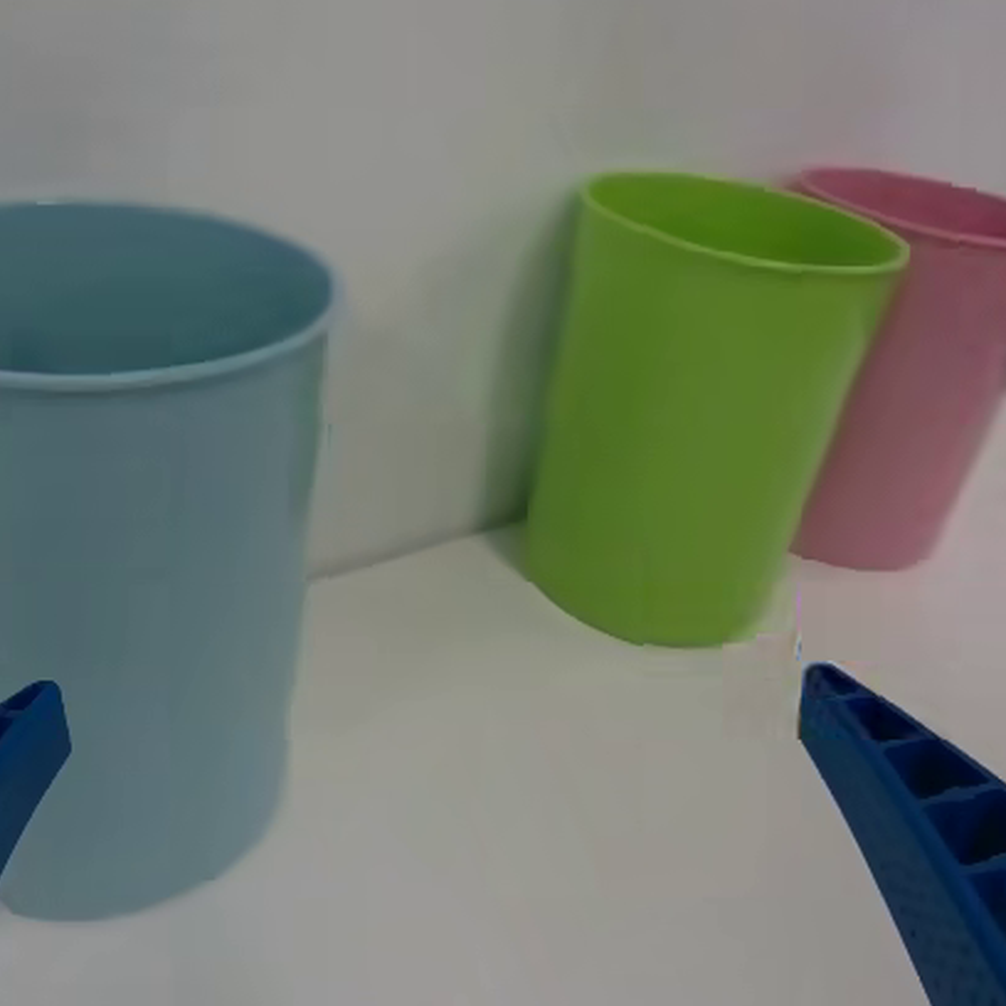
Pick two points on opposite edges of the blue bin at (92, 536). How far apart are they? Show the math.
True size ≈ 26.6 cm
Opposite edges: (93, 205), (93, 918)
Size in the image = 918 - 205 = 713 px
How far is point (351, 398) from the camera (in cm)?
50.6
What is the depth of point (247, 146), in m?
0.413
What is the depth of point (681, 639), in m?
0.530
